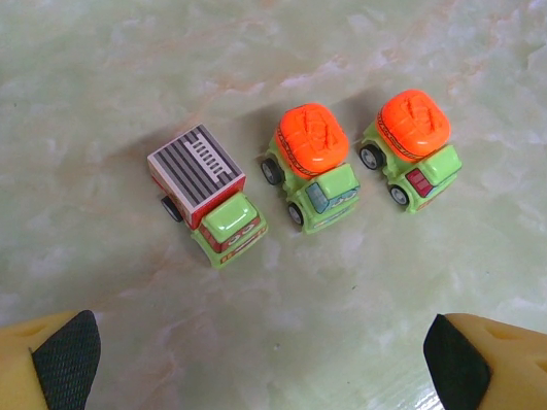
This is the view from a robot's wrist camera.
Because of the orange-topped car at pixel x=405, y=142, which side of the frame is the safe lane, left or right?
=> left
Which side of the truck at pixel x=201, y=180, left or right in the camera view, faces away from the orange-topped car?
=> left
